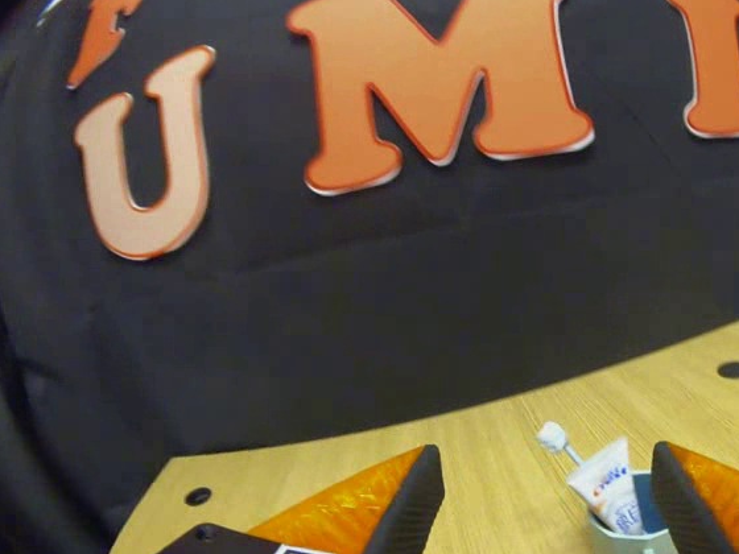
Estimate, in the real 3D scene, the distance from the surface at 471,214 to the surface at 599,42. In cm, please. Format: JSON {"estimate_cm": 26.9}
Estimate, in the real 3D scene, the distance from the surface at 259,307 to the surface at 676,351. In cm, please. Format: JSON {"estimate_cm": 54.1}
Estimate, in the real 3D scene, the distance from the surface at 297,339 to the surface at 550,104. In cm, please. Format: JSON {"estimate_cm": 40.6}
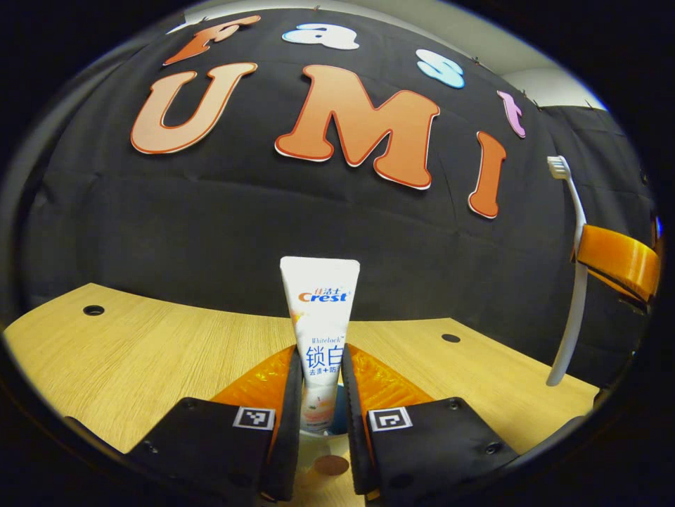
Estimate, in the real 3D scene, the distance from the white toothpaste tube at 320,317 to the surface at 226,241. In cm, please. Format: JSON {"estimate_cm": 41.5}
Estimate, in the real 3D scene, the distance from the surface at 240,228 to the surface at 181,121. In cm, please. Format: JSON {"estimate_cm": 35.1}
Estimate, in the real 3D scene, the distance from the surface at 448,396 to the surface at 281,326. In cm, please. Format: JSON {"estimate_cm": 40.9}
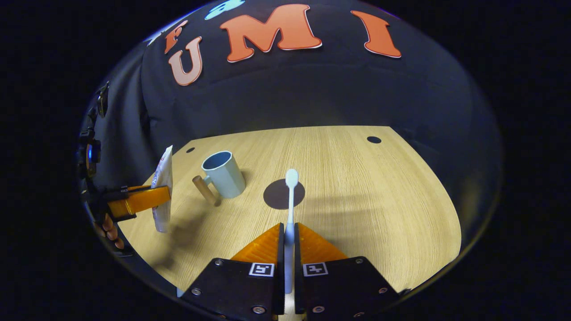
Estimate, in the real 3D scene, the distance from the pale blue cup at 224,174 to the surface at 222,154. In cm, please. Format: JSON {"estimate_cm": 6.6}
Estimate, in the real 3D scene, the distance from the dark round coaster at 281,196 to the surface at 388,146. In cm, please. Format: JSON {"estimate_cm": 37.1}
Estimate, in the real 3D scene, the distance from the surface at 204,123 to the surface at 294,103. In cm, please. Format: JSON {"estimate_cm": 48.3}
